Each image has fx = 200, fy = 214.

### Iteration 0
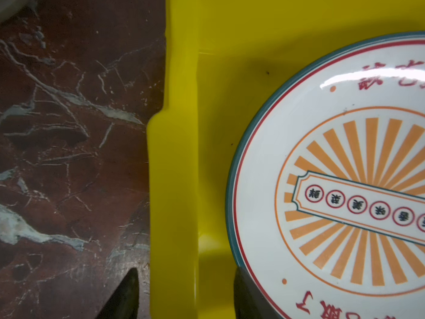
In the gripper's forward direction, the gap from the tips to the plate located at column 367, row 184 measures 0.057 m.

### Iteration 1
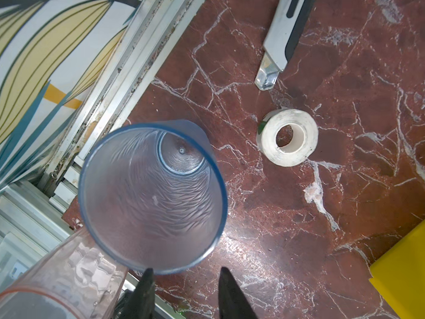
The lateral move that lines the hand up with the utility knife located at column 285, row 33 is 0.096 m to the right.
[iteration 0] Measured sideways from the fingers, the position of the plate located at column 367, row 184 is 0.128 m to the right.
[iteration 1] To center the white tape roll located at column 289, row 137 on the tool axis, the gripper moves 0.115 m to the right and 0.008 m up.
